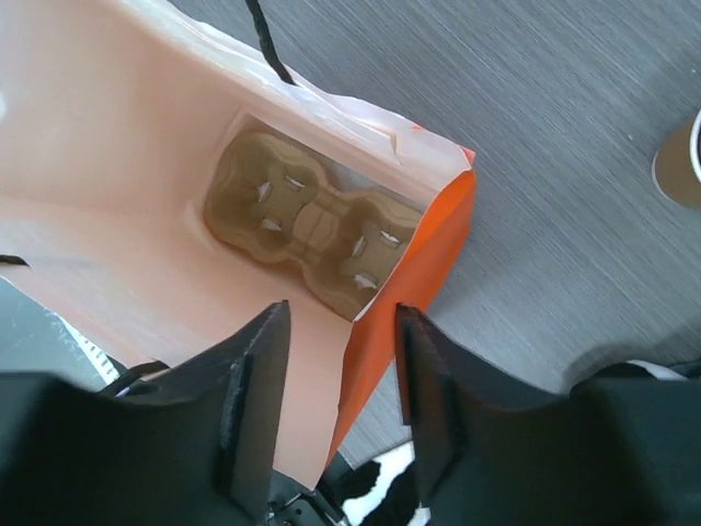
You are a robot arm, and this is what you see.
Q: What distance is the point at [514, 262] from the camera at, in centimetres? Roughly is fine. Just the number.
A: 37
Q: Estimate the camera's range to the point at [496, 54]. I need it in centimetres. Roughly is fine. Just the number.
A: 37
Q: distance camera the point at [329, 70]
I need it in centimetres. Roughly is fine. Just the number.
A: 40
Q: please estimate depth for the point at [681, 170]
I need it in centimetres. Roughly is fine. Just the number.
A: 28
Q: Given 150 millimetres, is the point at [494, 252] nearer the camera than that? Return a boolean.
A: False
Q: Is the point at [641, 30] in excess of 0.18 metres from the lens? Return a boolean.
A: True
